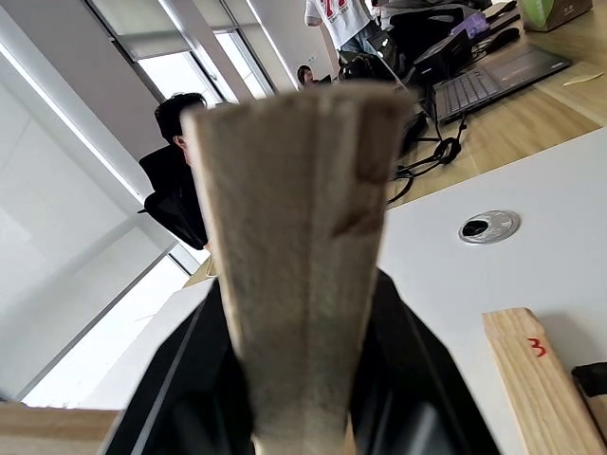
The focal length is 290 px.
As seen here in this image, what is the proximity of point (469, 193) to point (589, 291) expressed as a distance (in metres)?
0.208

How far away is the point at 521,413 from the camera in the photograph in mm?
165

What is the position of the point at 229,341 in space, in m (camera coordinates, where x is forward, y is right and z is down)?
(0.062, -0.016, 0.021)

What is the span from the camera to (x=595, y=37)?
0.586m

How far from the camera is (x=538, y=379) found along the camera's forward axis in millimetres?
173

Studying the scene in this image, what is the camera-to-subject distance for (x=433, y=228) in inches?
14.98

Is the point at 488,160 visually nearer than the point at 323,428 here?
No

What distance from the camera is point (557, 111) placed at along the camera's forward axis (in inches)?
17.91

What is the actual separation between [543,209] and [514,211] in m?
0.027

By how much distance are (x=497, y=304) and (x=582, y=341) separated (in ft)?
0.205

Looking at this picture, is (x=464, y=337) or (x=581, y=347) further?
(x=464, y=337)

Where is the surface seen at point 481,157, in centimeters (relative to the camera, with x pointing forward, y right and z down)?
(47.5, 29.4, -14.2)

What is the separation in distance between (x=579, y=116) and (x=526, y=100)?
16.2 cm

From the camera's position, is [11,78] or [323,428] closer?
[323,428]

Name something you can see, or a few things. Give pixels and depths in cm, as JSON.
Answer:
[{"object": "round grommet", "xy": [488, 227], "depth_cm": 32.7}]

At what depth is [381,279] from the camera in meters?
0.078

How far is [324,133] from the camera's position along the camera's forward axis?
4.3 cm

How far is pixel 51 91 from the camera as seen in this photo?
1450mm
